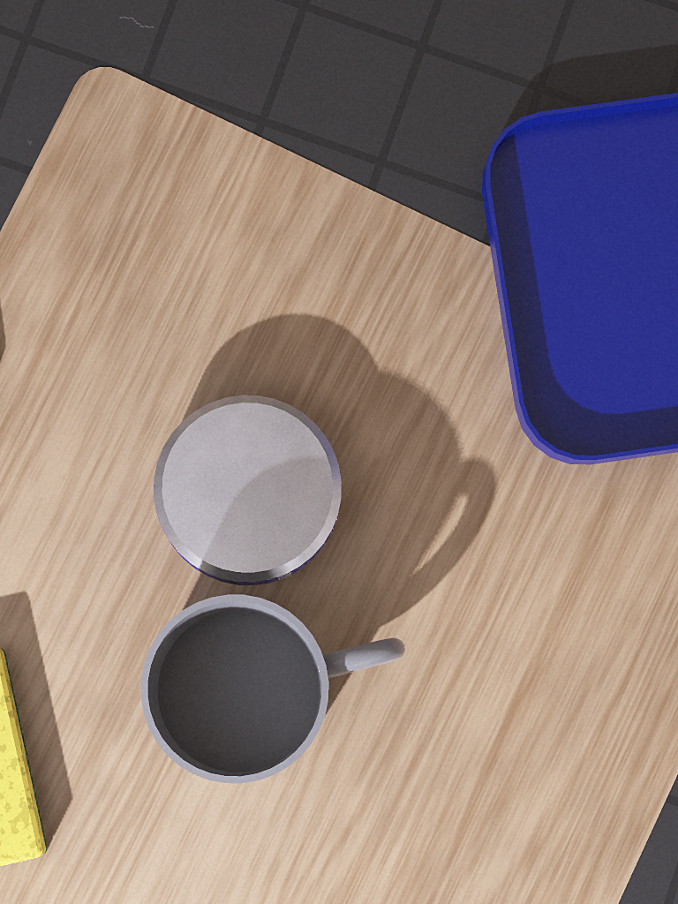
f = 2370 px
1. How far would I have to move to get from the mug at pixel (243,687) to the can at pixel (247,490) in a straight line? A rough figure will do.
The distance is about 0.09 m.
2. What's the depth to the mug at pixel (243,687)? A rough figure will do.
It's about 1.09 m away.
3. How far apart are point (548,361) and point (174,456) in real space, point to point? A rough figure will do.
Straight line: 0.18 m.
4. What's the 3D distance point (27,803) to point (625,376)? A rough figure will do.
Roughly 0.34 m.
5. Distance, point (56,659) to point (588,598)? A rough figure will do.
Straight line: 0.25 m.
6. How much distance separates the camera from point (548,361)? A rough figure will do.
About 1.11 m.
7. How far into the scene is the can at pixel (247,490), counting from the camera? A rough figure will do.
Roughly 1.07 m.
